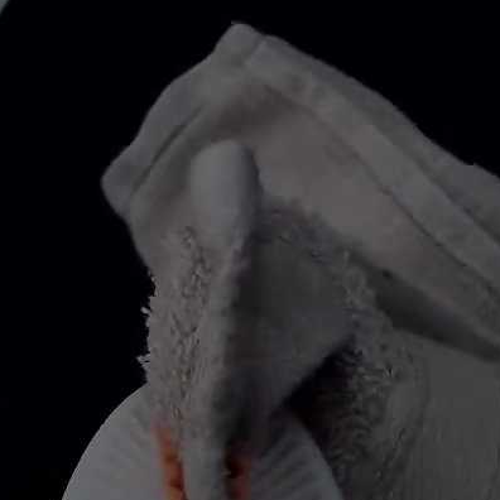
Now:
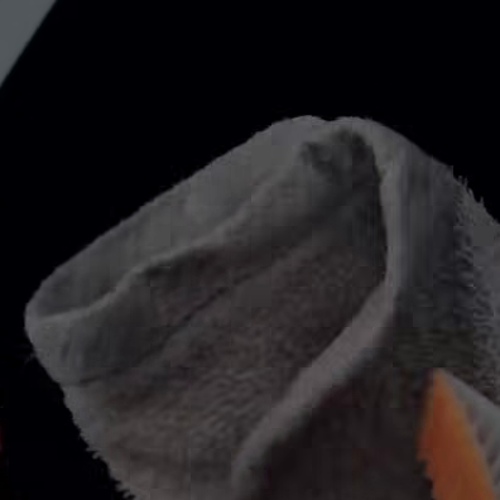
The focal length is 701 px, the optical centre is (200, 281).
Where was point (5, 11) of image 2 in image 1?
out of view
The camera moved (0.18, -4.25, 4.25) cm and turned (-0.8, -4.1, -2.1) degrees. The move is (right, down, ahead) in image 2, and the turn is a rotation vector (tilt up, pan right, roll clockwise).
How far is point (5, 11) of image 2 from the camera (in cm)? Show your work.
Match in image 1: out of view, so can't triangulate
Depth: about 52.1 cm
